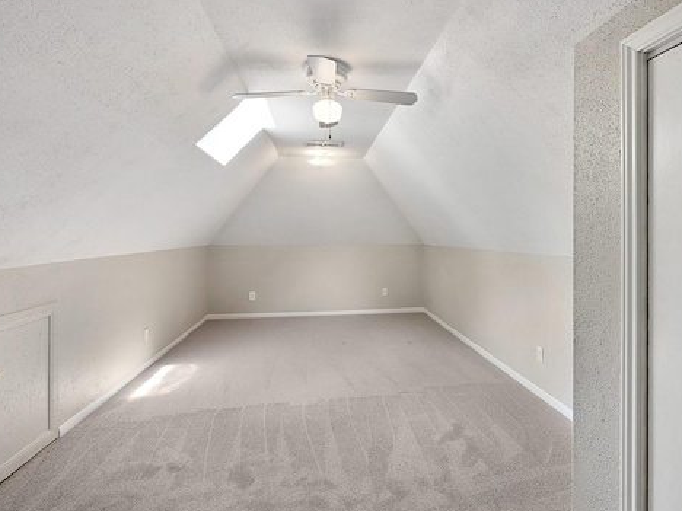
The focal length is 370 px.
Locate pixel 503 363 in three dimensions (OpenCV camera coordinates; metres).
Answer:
(1.51, 0.99, 3.29)

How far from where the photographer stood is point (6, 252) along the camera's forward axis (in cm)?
205

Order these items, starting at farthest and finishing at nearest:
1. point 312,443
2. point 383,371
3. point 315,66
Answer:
1. point 383,371
2. point 312,443
3. point 315,66

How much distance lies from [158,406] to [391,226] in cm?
369

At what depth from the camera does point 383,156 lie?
388cm

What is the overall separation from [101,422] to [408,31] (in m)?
3.07

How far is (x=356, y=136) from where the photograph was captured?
11.7 ft

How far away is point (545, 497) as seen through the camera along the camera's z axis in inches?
66.3

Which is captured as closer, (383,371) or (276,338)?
(383,371)

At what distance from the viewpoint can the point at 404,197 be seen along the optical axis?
4.53 m

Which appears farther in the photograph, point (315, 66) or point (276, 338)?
point (276, 338)

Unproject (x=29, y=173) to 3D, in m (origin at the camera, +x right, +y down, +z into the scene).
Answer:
(-1.32, -0.36, 1.74)

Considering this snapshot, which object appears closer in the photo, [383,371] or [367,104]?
[367,104]

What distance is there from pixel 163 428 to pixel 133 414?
15.3 inches

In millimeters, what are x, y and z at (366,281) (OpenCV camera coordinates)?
(442, 407, 5868)

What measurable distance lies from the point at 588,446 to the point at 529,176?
1509 mm

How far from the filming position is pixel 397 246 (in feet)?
19.3

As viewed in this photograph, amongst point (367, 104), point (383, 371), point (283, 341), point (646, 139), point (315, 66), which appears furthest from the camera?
point (283, 341)

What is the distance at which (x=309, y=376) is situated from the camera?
3.38 m

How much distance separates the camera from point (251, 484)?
1.93 m

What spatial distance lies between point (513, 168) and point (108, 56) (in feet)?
6.79

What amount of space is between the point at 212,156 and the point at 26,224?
1417mm

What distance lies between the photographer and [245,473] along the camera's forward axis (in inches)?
79.6
